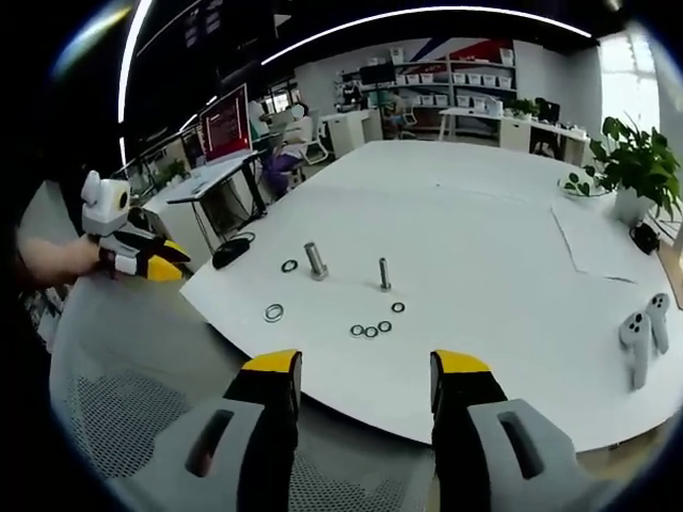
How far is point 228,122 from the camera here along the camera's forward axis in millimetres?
596

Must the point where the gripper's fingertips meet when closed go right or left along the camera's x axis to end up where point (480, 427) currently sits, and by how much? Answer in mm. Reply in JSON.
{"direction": "right", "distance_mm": 26}

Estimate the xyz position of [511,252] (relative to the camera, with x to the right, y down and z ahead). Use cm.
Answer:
(28.8, -0.4, 34.9)

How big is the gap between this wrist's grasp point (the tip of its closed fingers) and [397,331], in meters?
0.170

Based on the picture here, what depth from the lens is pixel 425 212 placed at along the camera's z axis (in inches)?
19.52

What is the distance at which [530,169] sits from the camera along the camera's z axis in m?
0.638

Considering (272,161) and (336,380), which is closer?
(336,380)

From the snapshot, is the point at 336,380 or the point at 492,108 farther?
the point at 492,108

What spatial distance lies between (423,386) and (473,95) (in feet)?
18.631

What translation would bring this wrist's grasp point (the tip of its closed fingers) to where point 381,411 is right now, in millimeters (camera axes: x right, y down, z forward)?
(16, 120, 79)

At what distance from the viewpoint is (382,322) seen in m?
0.301

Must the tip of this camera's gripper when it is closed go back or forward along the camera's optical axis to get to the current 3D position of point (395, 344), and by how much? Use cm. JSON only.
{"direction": "forward", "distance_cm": 14.5}

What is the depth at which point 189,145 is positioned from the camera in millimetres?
2942

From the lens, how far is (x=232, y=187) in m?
2.119

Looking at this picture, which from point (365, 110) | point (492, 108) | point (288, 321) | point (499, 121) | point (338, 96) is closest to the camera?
point (288, 321)

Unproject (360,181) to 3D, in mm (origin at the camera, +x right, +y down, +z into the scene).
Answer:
(10, -236, 704)

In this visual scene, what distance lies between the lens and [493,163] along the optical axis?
2.290ft

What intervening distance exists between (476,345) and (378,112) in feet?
14.623

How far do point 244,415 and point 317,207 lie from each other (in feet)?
1.956

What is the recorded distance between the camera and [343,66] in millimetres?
4146

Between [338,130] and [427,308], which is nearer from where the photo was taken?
[427,308]

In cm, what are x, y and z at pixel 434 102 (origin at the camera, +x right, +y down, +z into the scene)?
(185.9, -362.9, 425.9)

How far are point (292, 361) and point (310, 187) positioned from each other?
2.400ft

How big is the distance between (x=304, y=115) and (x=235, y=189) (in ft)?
3.836

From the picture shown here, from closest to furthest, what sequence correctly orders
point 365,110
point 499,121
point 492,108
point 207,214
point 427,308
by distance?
point 427,308 → point 207,214 → point 499,121 → point 492,108 → point 365,110

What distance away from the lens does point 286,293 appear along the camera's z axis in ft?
1.237

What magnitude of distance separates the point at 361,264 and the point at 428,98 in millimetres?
5680
